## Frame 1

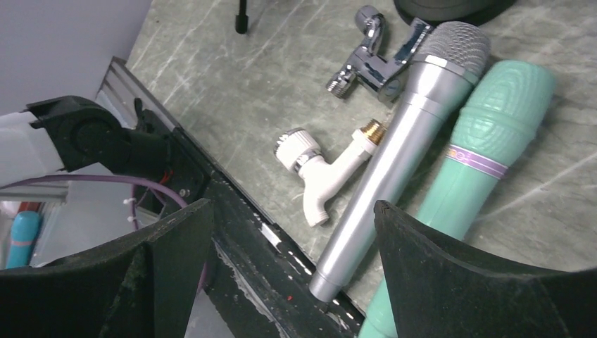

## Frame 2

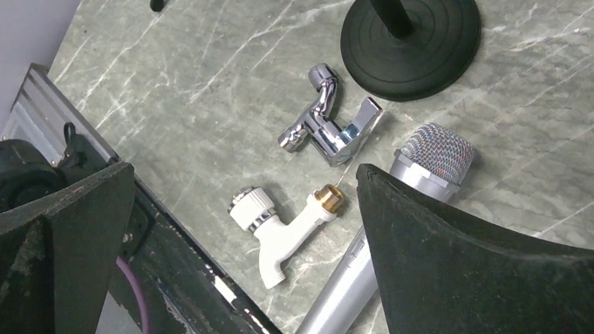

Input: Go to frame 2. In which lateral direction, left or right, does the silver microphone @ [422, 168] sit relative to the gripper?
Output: Right
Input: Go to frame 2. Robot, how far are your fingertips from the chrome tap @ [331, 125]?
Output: 18.4 cm
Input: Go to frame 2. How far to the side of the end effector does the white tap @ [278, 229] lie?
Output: 2.4 cm right
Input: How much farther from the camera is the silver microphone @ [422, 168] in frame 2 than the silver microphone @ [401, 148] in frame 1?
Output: 3.4 cm
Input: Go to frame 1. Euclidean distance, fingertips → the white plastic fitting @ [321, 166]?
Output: 12.6 cm
